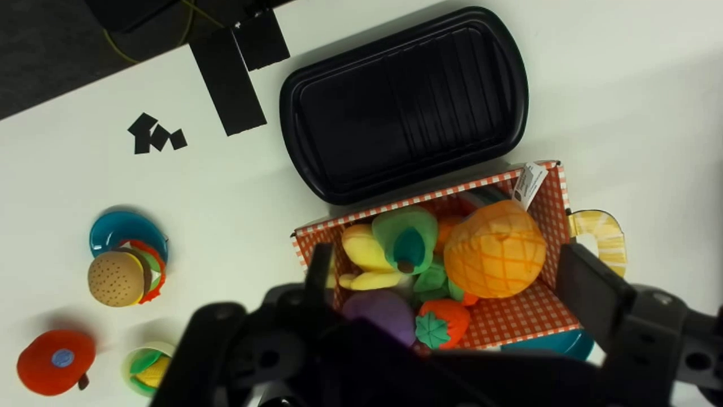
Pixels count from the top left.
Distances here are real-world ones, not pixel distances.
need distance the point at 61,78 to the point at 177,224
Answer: About 113.4 centimeters.
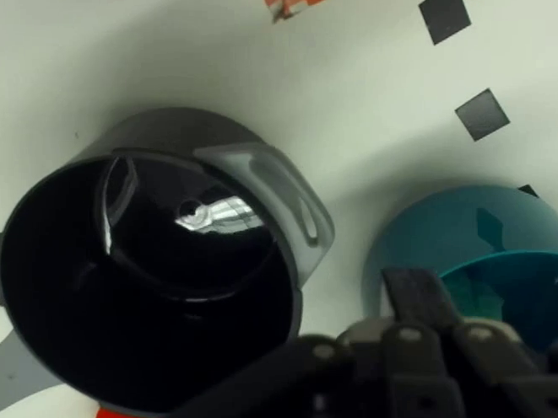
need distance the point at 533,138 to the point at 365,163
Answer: About 7.9 centimeters.
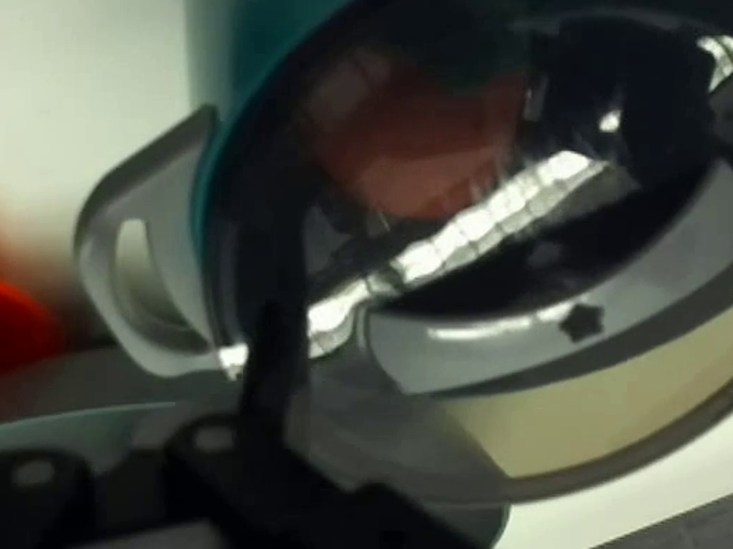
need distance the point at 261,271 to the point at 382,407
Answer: About 3.3 centimeters.
